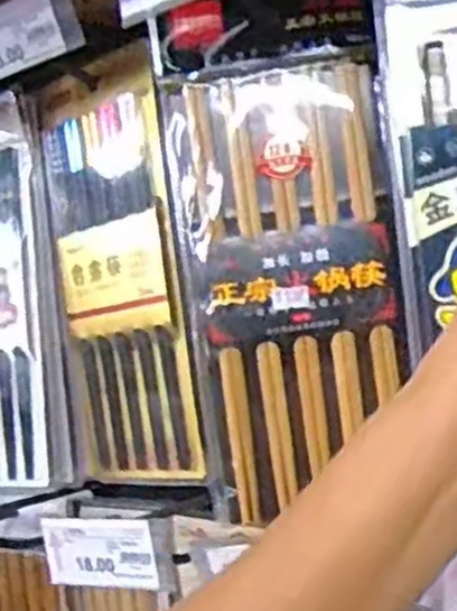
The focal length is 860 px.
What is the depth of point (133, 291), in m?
0.57
